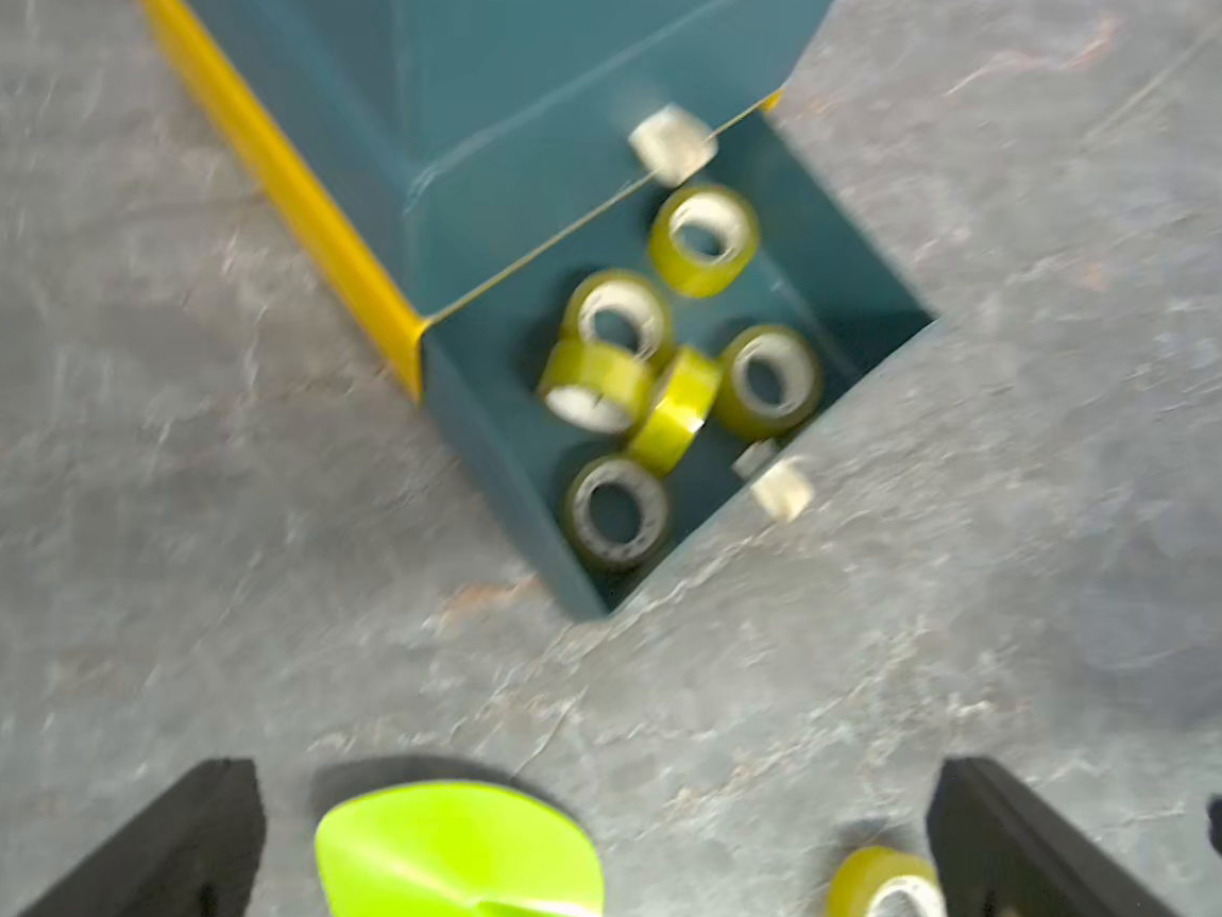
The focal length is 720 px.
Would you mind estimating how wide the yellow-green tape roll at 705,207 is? 1.9 in
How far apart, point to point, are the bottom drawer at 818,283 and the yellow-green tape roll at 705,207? 2.5 in
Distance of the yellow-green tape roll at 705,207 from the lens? 13.6 in
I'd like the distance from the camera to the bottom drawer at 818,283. 13.4 in
